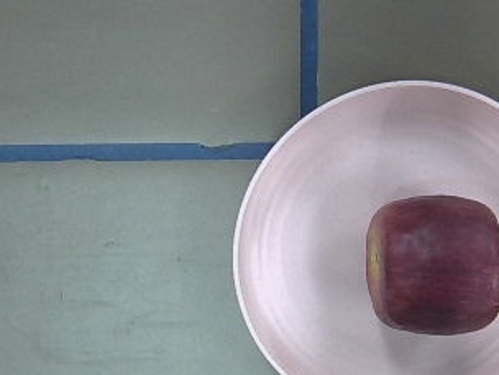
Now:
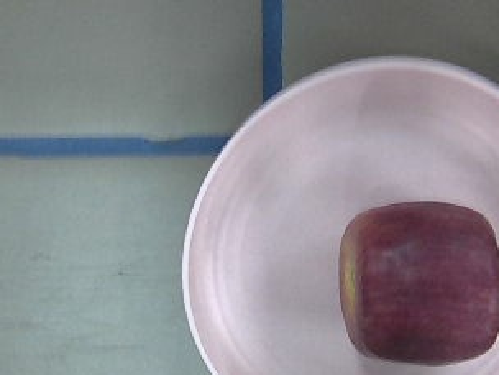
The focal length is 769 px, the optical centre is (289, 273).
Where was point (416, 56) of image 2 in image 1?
[431, 75]
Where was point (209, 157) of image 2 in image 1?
[255, 161]
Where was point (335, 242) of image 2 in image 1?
[362, 231]
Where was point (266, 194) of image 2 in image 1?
[304, 192]
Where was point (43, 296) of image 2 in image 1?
[113, 279]
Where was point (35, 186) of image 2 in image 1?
[108, 185]
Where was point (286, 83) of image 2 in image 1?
[321, 100]
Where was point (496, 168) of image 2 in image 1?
out of view
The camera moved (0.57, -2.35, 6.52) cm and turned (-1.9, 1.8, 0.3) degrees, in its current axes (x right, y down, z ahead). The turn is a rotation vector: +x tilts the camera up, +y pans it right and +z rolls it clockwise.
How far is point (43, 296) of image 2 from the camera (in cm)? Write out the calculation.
Same point in image 1: (113, 279)
Lens distortion: small
With the camera's turn undone = (113, 279) rotated by (1.9, -1.8, -0.3) degrees = (87, 254)
Parallax in x = 87 - 43 = 44 px
Pixels from centre = 87 - 289 = -202 px
Depth = (focal length * move right - pixels from centre * move ahead) / parallax = (769 * 0.57 - (-202) * 6.52) / 44 = (438.33 - (-1317.04)) / 44 = 1755.37 / 44 = 39.9 cm
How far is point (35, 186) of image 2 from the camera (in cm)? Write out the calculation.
Same point in image 1: (108, 185)
Lens distortion: small
With the camera's turn undone = (108, 185) rotated by (1.9, -1.8, -0.3) degrees = (81, 159)
Parallax in x = 81 - 35 = 46 px
Pixels from centre = 81 - 289 = -208 px
Depth = (focal length * move right - pixels from centre * move ahead) / parallax = (769 * 0.57 - (-208) * 6.52) / 46 = (438.33 - (-1356.16)) / 46 = 1794.49 / 46 = 39.0 cm
